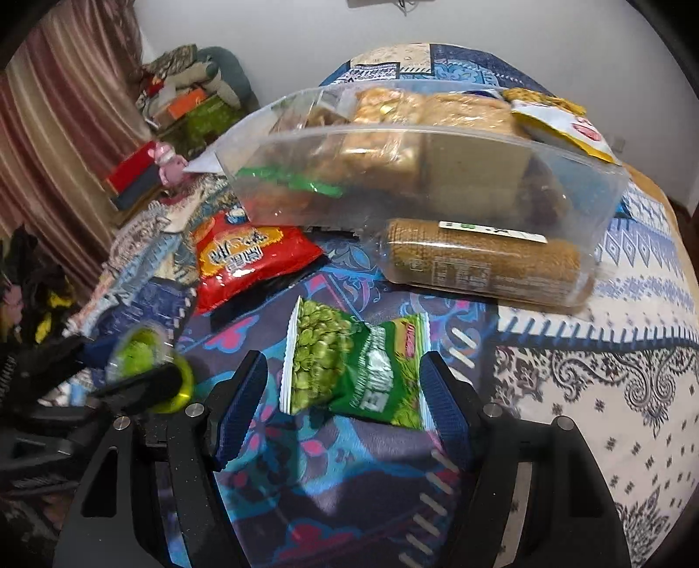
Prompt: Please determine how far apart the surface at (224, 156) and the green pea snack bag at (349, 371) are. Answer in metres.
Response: 0.149

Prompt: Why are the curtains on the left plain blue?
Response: They aren't; they're reddish and beige striped.

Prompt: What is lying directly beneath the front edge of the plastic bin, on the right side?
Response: A clear package of round brown biscuits

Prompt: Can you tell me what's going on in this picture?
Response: A black robotic gripper is positioned over a table with a patterned cloth, where snack packets lie around a clear plastic bin full of packaged food.

